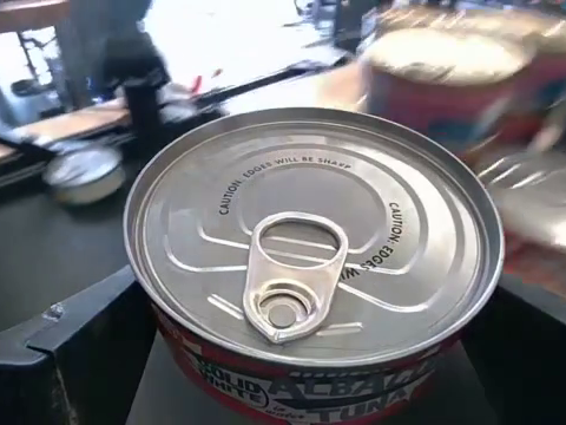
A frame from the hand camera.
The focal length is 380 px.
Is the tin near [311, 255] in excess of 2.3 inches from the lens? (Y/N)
Y
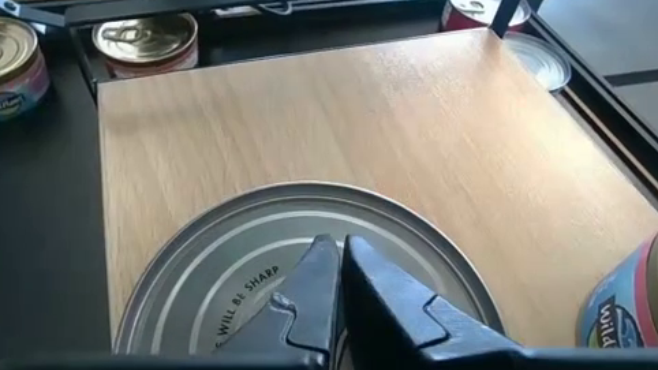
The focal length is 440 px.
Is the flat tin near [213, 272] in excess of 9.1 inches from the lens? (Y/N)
N
